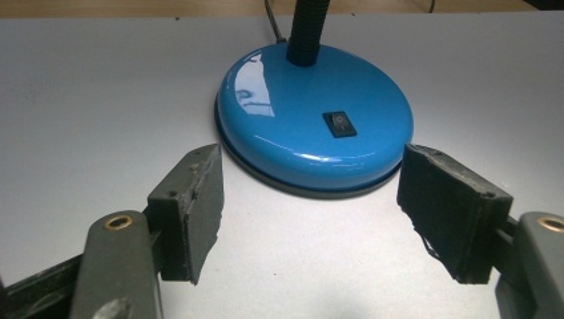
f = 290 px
<question>depth from camera for pixel column 440, row 124
Give it in inches. A rough figure will do.</question>
<answer>9 inches.</answer>
<question>Give the range difference of pixel column 128, row 61 relative to pixel column 322, row 241. Give it in inches. A rough figure will do.</question>
<answer>3 inches.</answer>
<question>Can you tell me whether pixel column 443, row 182 or pixel column 16, row 136 is closer to the camera?</question>
<answer>Pixel column 443, row 182.</answer>
<question>If I'm looking through this camera, how far away is the black rocker switch located at column 339, row 124 in inches? A rough figure will do.</question>
<answer>7 inches.</answer>
<question>what is distance of pixel column 366, row 132 to the camera
Give it in inches. A rough figure will do.</question>
<answer>7 inches.</answer>
<question>Can you measure the black rocker switch located at column 339, row 124 to pixel column 322, row 241 in inches? A rough figure will do.</question>
<answer>3 inches.</answer>
